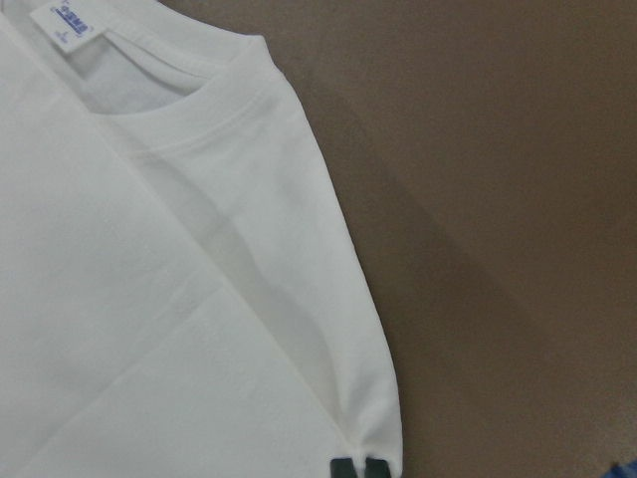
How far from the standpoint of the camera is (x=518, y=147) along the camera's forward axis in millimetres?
218

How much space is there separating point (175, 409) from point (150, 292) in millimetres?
55

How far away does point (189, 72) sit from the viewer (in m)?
0.23

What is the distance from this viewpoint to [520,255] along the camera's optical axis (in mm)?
212

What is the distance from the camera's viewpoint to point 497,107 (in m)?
0.22

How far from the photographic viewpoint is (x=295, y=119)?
0.738 ft

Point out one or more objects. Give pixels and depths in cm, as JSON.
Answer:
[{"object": "cloth", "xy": [149, 299], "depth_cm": 21.8}]

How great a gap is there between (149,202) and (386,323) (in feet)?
0.42

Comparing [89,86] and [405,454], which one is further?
[89,86]

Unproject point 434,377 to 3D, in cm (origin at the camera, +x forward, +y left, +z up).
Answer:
(20.8, -5.2, -6.3)

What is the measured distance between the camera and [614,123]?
0.22 m

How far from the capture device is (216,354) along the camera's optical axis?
210mm

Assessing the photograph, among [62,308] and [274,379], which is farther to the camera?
[62,308]

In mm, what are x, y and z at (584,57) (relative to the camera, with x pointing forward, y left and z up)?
(221, -128, 87)

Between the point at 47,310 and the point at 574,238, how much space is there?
25.1 centimetres

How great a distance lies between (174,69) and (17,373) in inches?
6.52

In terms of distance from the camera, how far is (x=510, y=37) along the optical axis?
0.23m

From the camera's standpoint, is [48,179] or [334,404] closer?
[334,404]
